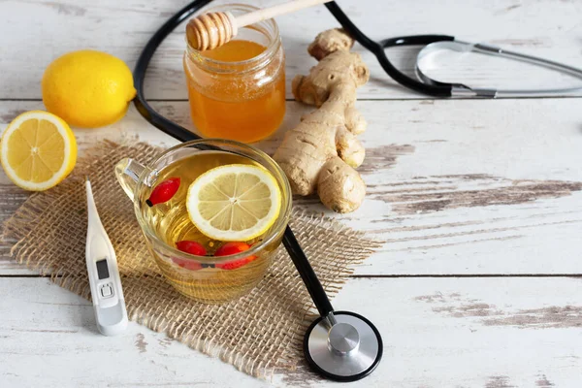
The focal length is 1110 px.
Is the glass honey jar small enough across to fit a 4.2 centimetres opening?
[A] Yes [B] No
B

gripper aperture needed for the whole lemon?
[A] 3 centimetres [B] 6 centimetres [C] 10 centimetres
B

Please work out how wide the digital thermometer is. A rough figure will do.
2 centimetres

